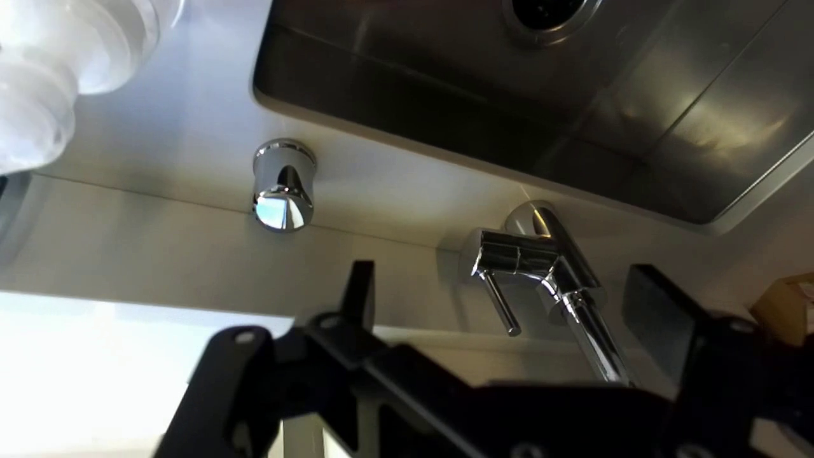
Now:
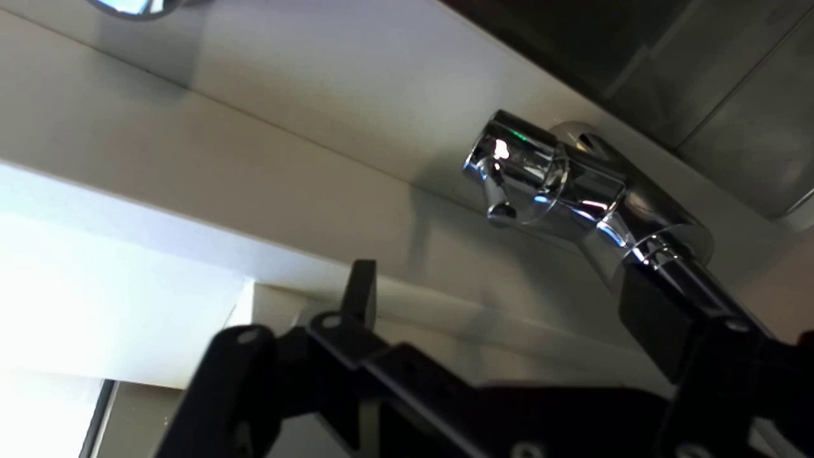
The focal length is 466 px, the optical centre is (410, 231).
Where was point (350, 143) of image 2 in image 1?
[394, 232]
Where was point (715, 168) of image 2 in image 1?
[672, 174]
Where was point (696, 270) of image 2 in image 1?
[592, 313]
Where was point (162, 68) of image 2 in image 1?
hidden
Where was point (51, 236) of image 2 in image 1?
hidden
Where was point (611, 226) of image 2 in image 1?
[549, 283]
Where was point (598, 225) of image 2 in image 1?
[542, 282]
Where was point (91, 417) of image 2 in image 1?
hidden
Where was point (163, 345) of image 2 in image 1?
hidden
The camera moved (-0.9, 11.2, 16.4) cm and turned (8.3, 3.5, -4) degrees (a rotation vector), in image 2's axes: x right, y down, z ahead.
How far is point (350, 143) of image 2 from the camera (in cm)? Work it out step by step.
In image 1: (394, 232)
Lens distortion: small
With the camera's turn undone = (394, 232) rotated by (-8.3, -3.5, 4) degrees = (363, 298)
Parallax in y = 298 - 143 = 155 px
Pixels from centre = 298 - 231 = 67 px
Depth = (focal length * move down - pixels from centre * move ahead) / parallax = (466 * 11.2 - 67 * 16.4) / 155 = (5219.2 - 1098.8) / 155 = 4120.4 / 155 = 26.6 cm
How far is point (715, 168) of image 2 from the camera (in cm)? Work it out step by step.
In image 1: (672, 174)
Lens distortion: small
With the camera's turn undone = (672, 174) rotated by (-8.3, -3.5, 4) degrees = (636, 259)
Parallax in y = 259 - 168 = 91 px
Pixels from centre = 259 - 231 = 28 px
Depth = (focal length * move down - pixels from centre * move ahead) / parallax = (466 * 11.2 - 28 * 16.4) / 91 = (5219.2 - 459.2) / 91 = 4760 / 91 = 52.3 cm
